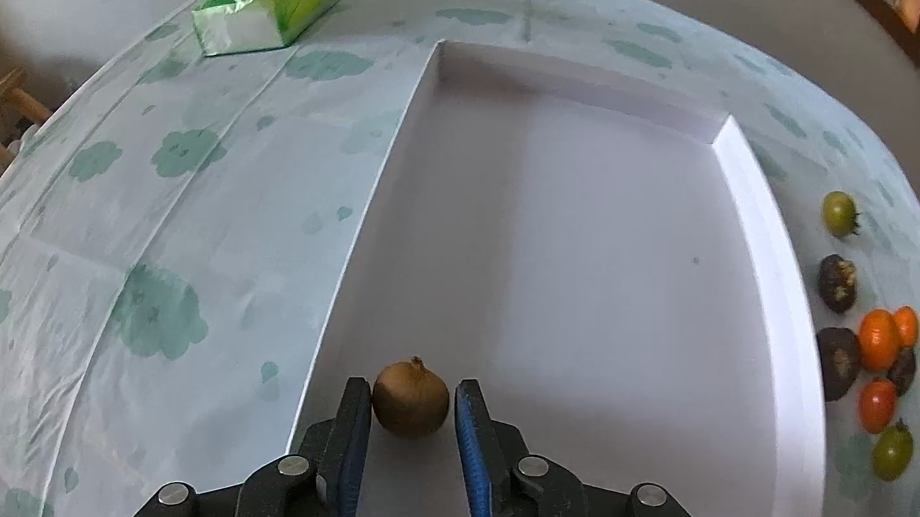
Sweeping a ruler's edge top-to-bottom across the picture, which object does it meet first, the brown kiwi or the green tissue pack? -> the green tissue pack
A point further along the ray from the green tissue pack past the brown kiwi lies on which side of the brown kiwi, right or left? -> right
If the image were rotated 90 degrees counterclockwise, would the brown kiwi be above or below the green tissue pack? -> above
Would it be incorrect to say the brown kiwi sits farther from the lens than the green tissue pack? -> yes
If a function returns true when its first argument is nearer the camera, does `check(the brown kiwi, the green tissue pack)` return true? -> yes
Pulling a blind down over this picture from the top, which disappears first: the brown kiwi or the green tissue pack? -> the green tissue pack
